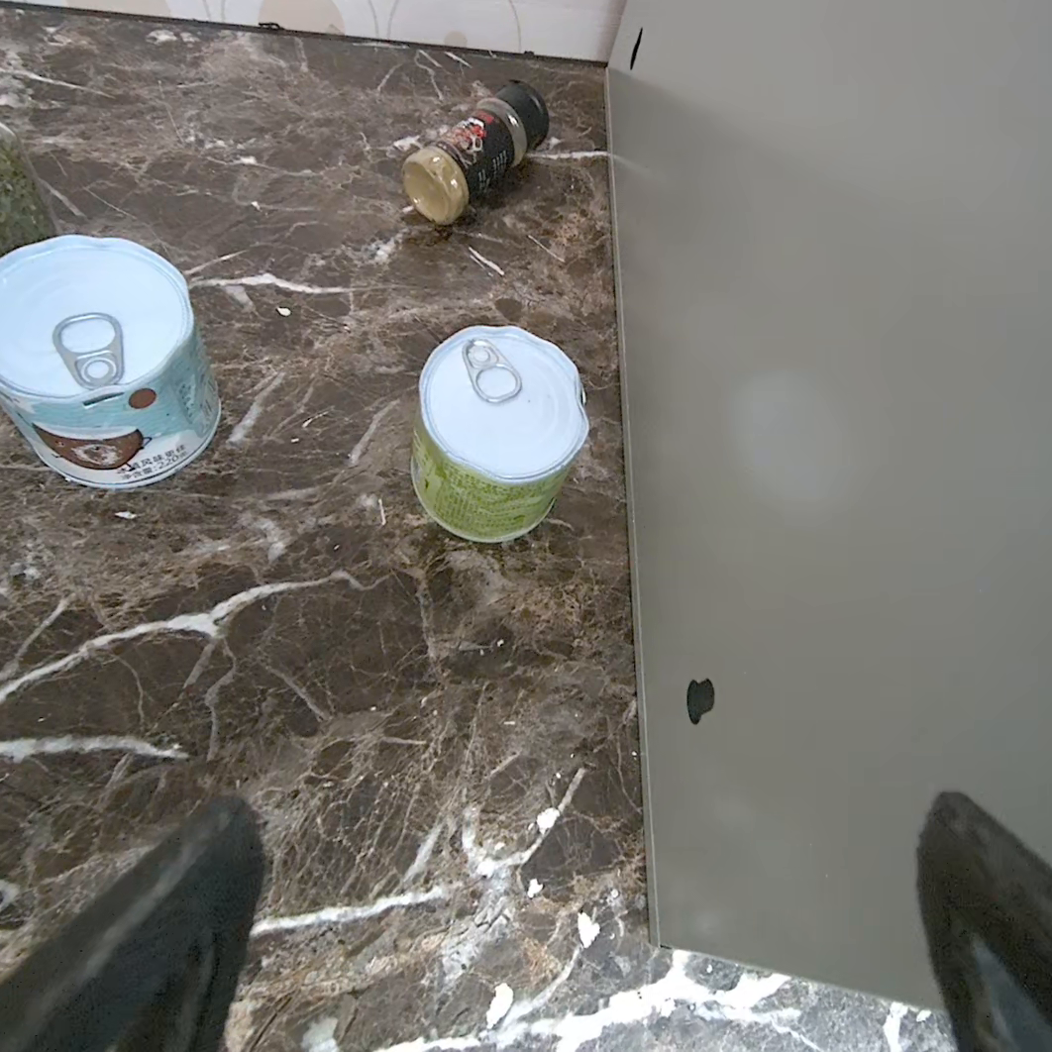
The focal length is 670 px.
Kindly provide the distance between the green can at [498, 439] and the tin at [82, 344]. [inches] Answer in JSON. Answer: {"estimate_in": 6.2}
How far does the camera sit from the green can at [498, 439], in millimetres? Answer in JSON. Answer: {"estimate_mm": 279}
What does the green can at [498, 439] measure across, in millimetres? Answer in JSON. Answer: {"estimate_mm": 71}
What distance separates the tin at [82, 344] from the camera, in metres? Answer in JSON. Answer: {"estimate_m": 0.247}
